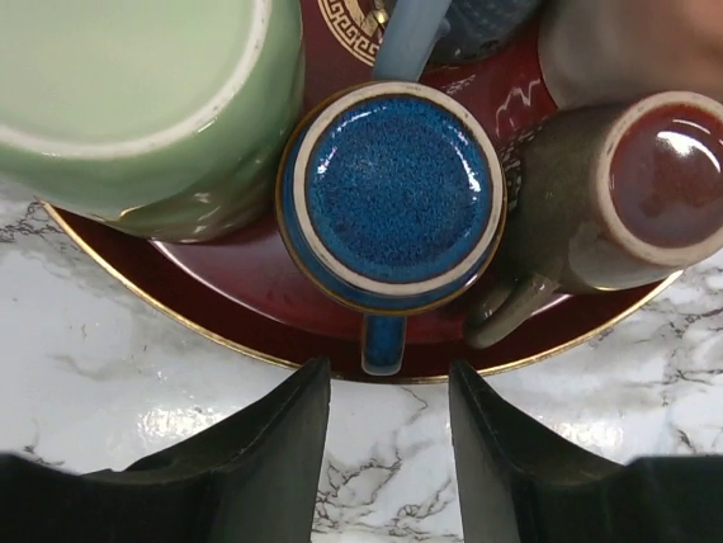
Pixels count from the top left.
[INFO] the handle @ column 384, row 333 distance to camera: 16 cm
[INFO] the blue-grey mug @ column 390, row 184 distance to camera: 12 cm
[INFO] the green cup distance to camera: 10 cm
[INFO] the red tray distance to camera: 19 cm
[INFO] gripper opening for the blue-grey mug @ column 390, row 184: 6 cm
